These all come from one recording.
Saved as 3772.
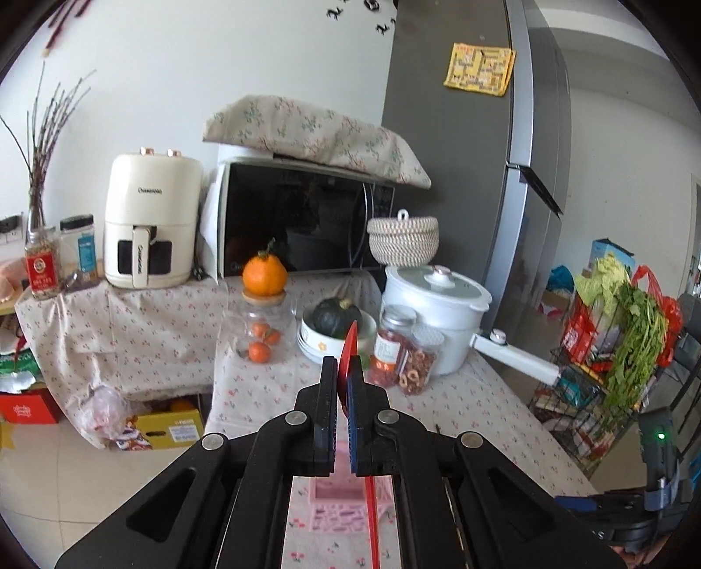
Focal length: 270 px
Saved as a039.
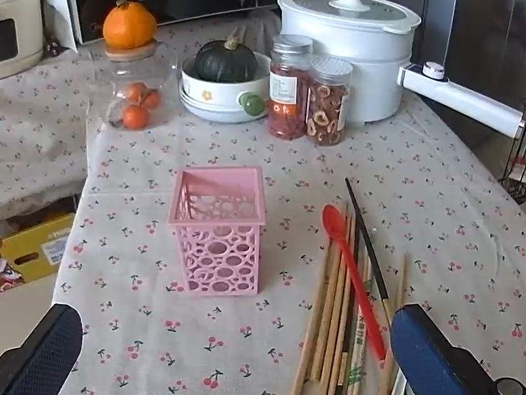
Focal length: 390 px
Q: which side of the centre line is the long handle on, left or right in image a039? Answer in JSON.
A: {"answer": "right"}
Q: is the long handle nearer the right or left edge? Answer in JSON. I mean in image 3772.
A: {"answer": "left"}
